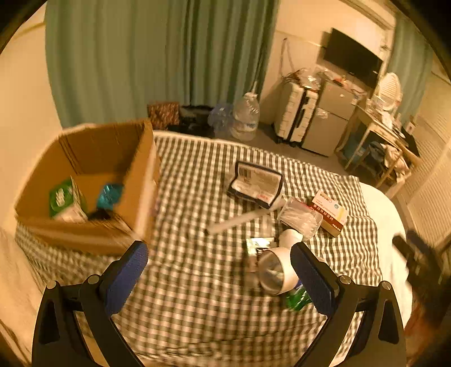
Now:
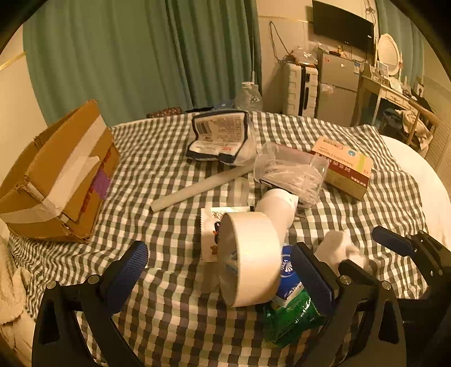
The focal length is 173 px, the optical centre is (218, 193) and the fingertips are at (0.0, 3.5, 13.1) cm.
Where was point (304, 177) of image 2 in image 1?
[307, 223]
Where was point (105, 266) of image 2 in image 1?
[175, 276]
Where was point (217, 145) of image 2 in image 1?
[255, 190]
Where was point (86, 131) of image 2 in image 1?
[148, 158]
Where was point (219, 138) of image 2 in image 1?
[257, 185]
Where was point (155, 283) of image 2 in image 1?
[220, 284]
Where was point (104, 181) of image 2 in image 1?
[154, 201]
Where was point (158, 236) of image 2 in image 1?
[216, 253]
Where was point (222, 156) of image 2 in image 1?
[260, 202]
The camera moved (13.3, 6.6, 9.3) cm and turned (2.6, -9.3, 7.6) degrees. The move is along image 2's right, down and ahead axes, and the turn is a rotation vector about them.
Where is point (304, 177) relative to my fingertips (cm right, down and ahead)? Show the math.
In image 1: (307, 223)
Lens distortion: too large to triangulate
Depth by eye ≈ 18.6 cm
Right of the camera ≈ 10.0 cm
Down from the camera ≈ -1.8 cm
Offset = (right, down, depth) − fingertips = (10.0, -1.8, 18.6) − (0.0, 3.5, 13.1) = (10.0, -5.3, 5.5) cm
Is that point where the fingertips would close? no
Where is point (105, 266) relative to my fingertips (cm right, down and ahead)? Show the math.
In image 1: (175, 276)
Lens distortion: too large to triangulate
Depth by eye ≈ 17.1 cm
Right of the camera ≈ -14.3 cm
Down from the camera ≈ 9.2 cm
Offset = (right, down, depth) − fingertips = (-14.3, 9.2, 17.1) − (0.0, 3.5, 13.1) = (-14.3, 5.7, 4.0) cm
Is that point where the fingertips would close? no
